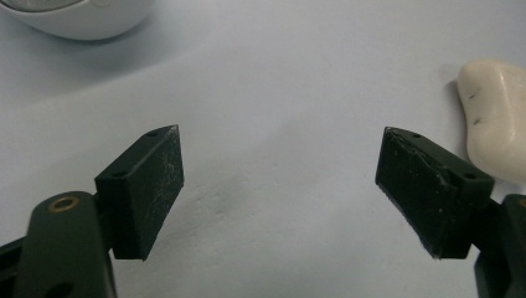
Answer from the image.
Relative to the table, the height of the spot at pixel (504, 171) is 1.8 centimeters.
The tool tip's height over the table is 4.7 centimeters.
